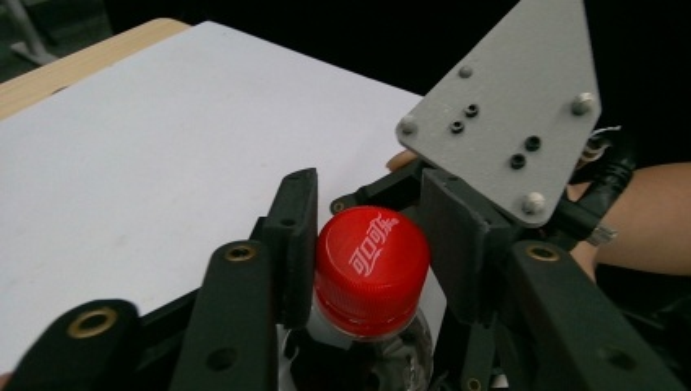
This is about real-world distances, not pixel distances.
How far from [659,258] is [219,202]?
0.38 metres

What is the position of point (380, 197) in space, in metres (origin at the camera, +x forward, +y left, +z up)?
(0.175, -0.017, -0.001)

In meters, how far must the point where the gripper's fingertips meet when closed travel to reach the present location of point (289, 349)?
0.06

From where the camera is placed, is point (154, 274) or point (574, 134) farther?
point (154, 274)

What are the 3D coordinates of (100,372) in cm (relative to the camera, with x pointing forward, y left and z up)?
(4.9, 3.4, -2.5)

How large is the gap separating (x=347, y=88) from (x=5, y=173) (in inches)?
15.76

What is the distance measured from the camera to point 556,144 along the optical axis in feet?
0.33

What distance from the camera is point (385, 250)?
10.2 centimetres

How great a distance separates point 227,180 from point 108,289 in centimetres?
14.5

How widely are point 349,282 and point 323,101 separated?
424mm

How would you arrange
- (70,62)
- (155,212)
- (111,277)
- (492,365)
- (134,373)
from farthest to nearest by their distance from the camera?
(70,62) → (155,212) → (111,277) → (492,365) → (134,373)

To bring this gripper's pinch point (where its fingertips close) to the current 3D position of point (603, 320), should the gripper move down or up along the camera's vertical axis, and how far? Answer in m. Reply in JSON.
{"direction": "down", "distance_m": 0.018}

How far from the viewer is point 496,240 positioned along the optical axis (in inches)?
2.98

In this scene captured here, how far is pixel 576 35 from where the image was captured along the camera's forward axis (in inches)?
4.21

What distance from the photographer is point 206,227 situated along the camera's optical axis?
13.00 inches

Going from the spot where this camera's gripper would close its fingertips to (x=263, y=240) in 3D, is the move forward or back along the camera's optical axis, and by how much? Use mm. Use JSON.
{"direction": "back", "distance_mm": 32}

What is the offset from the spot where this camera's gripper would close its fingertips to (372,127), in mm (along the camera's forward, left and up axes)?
(356, -25, 92)

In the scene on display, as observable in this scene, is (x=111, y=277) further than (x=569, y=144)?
Yes

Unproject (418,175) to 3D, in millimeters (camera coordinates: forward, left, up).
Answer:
(174, -36, 10)

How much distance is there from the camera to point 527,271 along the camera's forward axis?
0.214ft

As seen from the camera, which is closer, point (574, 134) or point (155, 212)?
point (574, 134)

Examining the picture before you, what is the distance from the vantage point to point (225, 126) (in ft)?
1.40

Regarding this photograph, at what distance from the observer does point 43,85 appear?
0.44m

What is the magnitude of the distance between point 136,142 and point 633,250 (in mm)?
482

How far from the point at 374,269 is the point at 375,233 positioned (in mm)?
12

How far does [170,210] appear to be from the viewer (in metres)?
0.34

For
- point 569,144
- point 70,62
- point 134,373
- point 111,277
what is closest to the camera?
point 134,373
